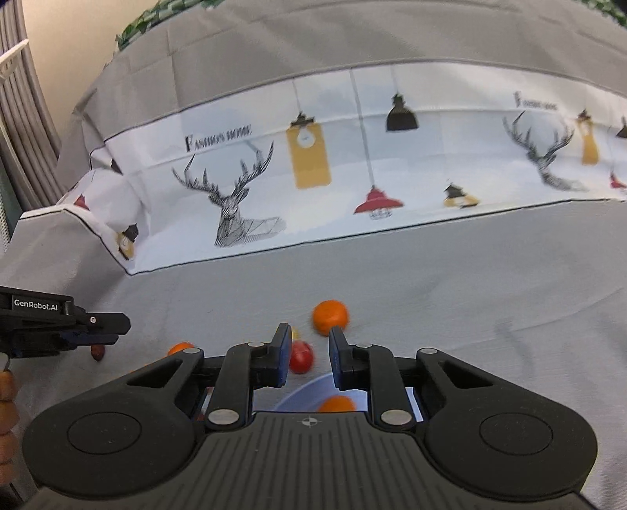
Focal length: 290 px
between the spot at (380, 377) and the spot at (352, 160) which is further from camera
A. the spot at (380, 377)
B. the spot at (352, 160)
B
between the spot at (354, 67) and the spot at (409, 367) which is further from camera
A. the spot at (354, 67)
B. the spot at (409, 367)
A
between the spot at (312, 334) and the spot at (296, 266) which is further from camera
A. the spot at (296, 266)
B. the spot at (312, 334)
A
